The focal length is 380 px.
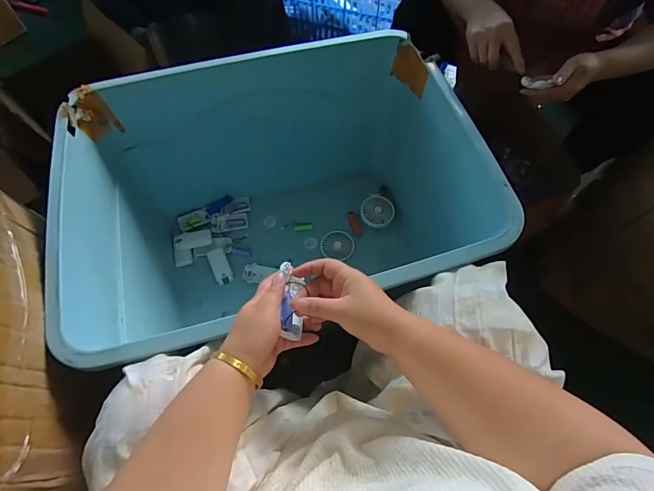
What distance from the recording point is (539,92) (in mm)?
601

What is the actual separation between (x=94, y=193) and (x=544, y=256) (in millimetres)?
974

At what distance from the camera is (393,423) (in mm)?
427

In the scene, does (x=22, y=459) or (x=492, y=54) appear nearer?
(x=22, y=459)

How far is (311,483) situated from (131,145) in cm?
74.3

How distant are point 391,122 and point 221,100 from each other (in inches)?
15.25

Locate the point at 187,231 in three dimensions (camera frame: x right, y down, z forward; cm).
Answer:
(-35.5, -3.5, 96.7)

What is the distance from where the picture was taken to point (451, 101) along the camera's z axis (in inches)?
25.78

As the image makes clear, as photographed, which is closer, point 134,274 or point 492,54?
point 492,54

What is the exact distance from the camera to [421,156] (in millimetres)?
808

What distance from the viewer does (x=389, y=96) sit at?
0.818 m

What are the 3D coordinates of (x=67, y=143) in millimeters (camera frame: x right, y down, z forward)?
(-429, -169, 633)

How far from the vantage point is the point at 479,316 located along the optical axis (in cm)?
43.6

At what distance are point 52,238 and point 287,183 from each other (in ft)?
1.935

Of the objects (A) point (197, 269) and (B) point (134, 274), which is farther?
(A) point (197, 269)

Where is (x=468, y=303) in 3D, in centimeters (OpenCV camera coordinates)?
(17.1, 7.0, 44.8)

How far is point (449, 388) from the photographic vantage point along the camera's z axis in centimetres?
35.5

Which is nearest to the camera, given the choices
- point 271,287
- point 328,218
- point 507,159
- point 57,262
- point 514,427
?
point 514,427

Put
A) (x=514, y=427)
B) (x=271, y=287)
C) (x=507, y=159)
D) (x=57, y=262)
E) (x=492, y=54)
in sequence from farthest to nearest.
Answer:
(x=507, y=159)
(x=492, y=54)
(x=57, y=262)
(x=271, y=287)
(x=514, y=427)

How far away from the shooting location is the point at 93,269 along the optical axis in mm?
615

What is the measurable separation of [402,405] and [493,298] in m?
0.170

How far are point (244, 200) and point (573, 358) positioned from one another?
914 millimetres

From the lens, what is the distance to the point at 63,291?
529 millimetres
